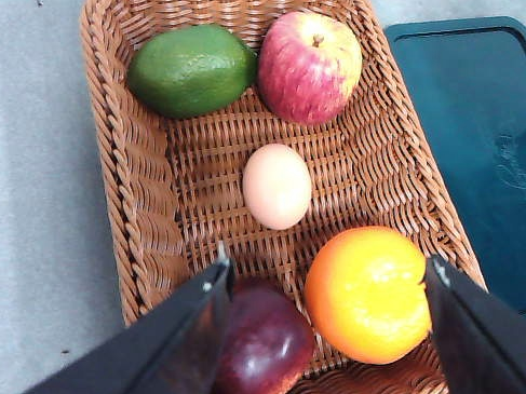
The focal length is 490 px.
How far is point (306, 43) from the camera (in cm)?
31.7
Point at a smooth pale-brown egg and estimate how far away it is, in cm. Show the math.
Pixel: (275, 186)
Opposite edges: (277, 144), (277, 230)
Size in pixels = 230 − 144 = 86 px
Physical size ≈ 5.7 cm
Distance from the camera = focal length × physical size ÷ size in pixels = 490 × 5.7 ÷ 86 = 32.5 cm
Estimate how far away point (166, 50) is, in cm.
30.4
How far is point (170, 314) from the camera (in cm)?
9.6
